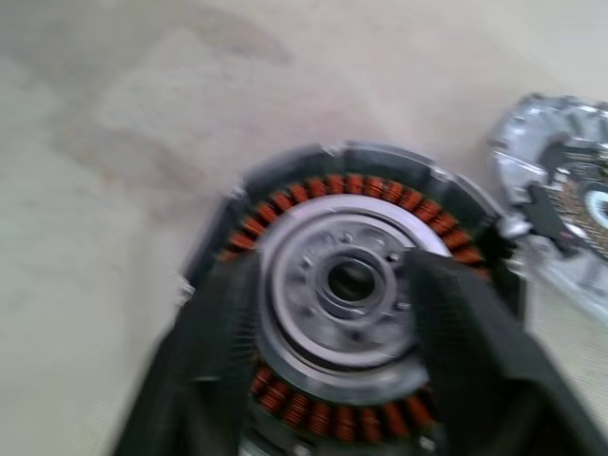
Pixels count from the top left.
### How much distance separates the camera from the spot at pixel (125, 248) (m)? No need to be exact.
0.14

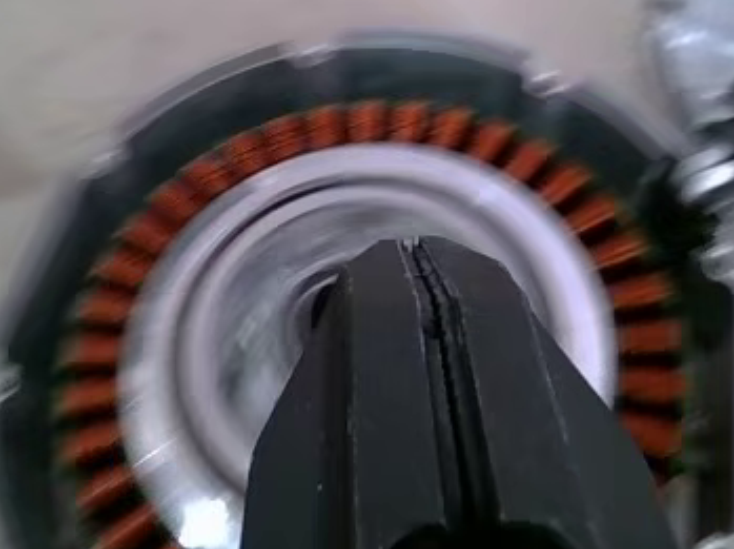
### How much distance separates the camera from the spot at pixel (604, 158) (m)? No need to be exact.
0.11

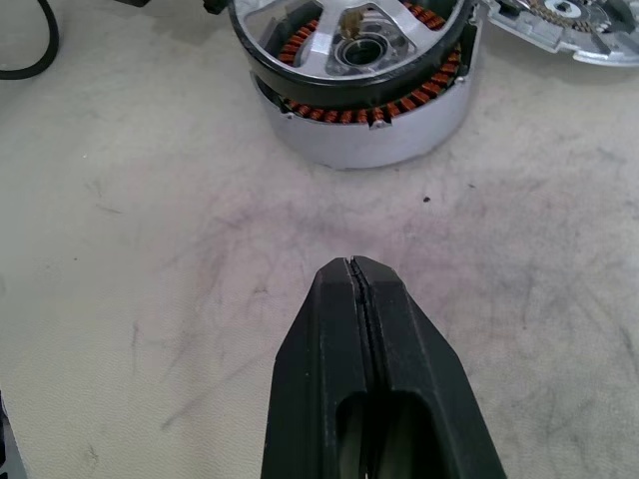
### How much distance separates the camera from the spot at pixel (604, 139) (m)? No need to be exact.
0.15

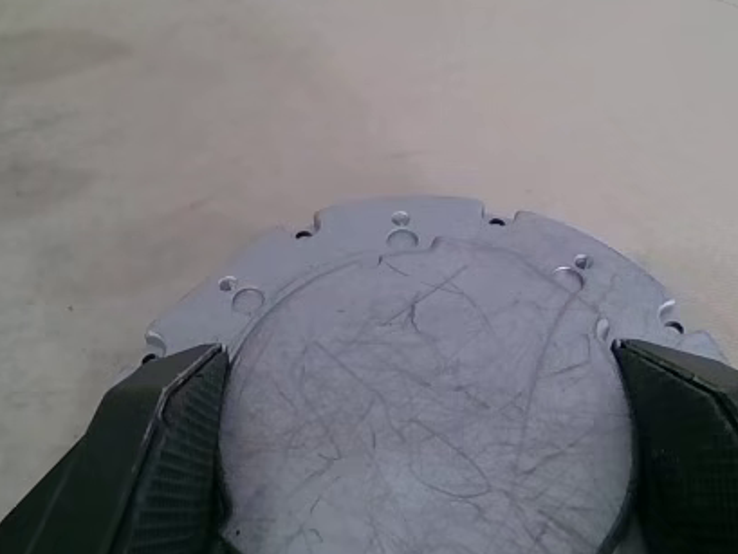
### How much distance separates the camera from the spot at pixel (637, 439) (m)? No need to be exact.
0.09

